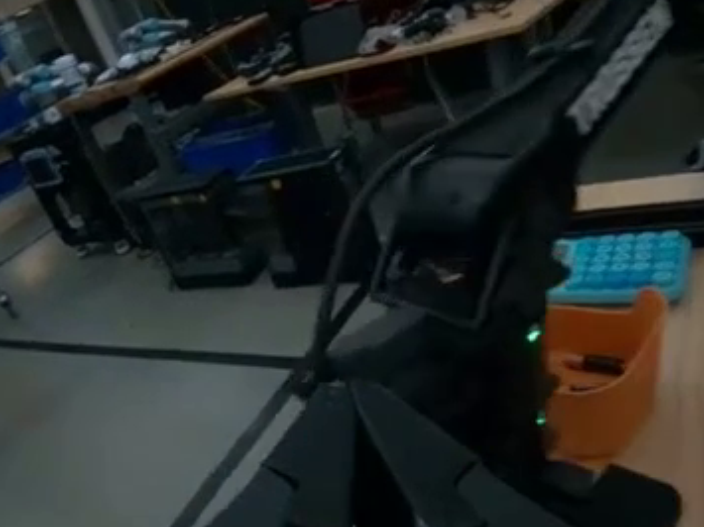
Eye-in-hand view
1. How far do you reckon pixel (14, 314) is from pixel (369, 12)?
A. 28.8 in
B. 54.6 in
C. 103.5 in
C
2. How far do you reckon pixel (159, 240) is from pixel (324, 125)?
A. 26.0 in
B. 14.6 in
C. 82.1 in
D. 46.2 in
D
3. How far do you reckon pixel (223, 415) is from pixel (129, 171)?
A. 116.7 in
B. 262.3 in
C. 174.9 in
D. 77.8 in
D
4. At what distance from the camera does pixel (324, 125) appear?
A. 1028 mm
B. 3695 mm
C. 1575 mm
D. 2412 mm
B
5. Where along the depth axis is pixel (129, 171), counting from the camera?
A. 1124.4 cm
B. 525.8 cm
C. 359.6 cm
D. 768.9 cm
C
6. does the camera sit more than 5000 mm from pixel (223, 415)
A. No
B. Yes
A
